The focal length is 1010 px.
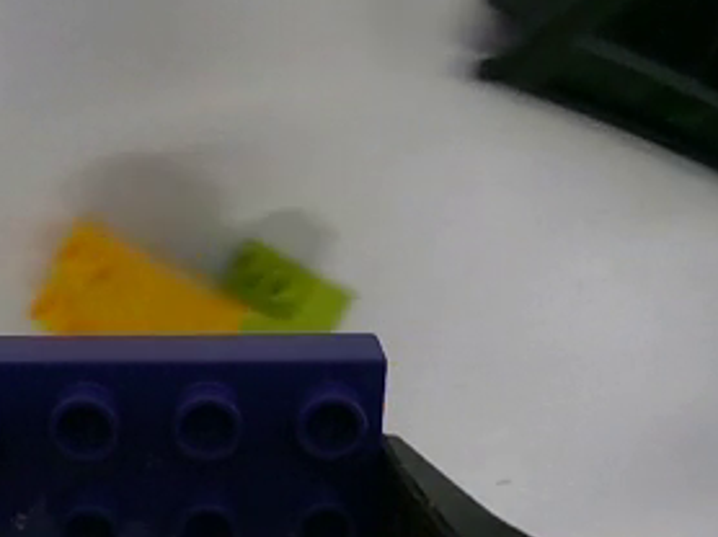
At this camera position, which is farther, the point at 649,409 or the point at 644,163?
the point at 649,409

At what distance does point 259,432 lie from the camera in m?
0.128

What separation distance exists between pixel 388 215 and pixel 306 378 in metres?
0.208

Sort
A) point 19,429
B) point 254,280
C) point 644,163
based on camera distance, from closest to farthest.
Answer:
point 19,429, point 254,280, point 644,163

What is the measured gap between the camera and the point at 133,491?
127 millimetres

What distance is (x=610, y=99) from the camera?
32.0 centimetres

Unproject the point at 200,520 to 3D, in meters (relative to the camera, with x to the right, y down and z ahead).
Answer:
(-0.021, 0.033, 0.129)

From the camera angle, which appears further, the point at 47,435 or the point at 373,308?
the point at 373,308

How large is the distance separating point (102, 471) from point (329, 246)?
0.203 metres

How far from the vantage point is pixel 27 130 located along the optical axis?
10.53 inches

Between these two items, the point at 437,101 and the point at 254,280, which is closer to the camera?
the point at 254,280

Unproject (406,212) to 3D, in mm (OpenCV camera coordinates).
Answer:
(14, -18, 337)

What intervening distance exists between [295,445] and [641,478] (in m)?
0.328

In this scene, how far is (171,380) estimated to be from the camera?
12.5 cm

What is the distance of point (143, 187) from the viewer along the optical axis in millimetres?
289

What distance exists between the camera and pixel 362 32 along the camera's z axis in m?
0.311

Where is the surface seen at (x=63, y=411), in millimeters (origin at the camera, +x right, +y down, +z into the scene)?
(-36, 18, 121)

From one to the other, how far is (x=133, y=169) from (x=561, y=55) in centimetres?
12.4

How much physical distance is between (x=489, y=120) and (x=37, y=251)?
6.03 inches

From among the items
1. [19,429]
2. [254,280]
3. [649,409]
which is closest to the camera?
[19,429]

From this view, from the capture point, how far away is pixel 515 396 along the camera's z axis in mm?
381

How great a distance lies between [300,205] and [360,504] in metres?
0.191

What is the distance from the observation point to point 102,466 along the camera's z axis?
125 millimetres
